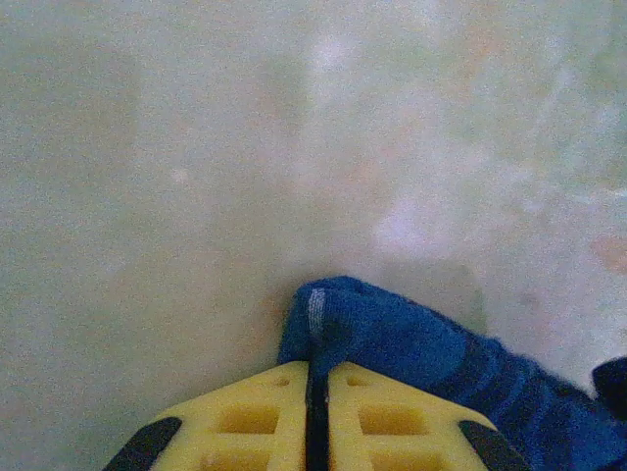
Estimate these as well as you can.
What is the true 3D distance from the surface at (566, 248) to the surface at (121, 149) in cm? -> Roughly 17.8 cm.
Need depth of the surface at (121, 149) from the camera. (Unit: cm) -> The surface at (121, 149) sits about 6.2 cm away.
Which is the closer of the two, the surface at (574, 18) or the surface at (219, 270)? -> Looks like the surface at (219, 270).
